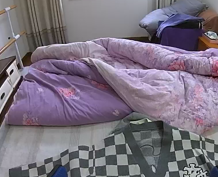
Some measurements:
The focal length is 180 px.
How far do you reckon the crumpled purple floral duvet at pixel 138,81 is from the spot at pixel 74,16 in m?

2.39

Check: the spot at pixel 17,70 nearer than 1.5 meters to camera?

No

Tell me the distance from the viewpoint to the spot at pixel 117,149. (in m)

0.73

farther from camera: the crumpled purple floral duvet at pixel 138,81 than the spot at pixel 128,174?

Yes

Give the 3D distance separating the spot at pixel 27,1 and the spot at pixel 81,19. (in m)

1.03

